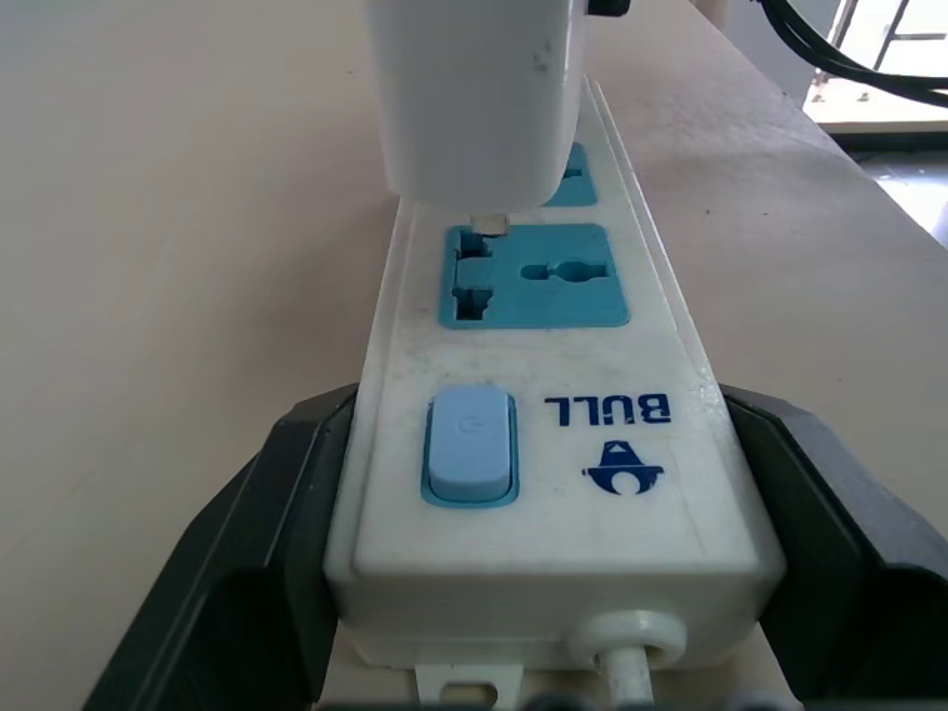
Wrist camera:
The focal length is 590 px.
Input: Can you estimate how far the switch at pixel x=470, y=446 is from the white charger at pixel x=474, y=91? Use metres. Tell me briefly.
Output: From the white charger at pixel x=474, y=91 to the switch at pixel x=470, y=446 it is 0.045 m.
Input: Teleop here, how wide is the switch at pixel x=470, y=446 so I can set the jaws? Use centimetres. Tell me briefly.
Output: Width-wise, the switch at pixel x=470, y=446 comes in at 1.3 cm.
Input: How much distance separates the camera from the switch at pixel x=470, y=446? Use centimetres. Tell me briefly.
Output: The camera sees the switch at pixel x=470, y=446 at a depth of 8.0 cm.
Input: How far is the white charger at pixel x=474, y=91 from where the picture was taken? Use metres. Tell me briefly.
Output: The z-distance from the camera to the white charger at pixel x=474, y=91 is 0.069 m.
